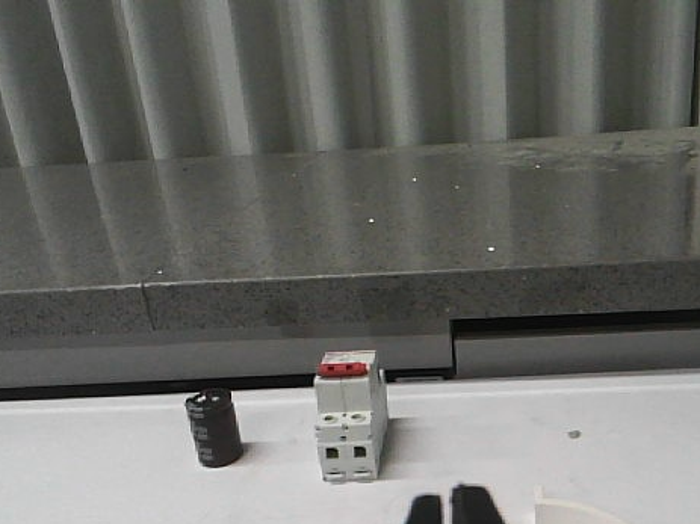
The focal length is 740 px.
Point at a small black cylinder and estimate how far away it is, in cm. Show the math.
Pixel: (212, 416)
Edge pixels: (205, 390), (223, 466)
Apparent size = √((223 − 205)² + (466 − 390)²) = 78 px
True size ≈ 5.3 cm
Depth = focal length × true size ÷ apparent size = 740 × 5.3 ÷ 78 = 50.3 cm
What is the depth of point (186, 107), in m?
1.13
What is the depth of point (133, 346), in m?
0.60
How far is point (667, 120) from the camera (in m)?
1.09
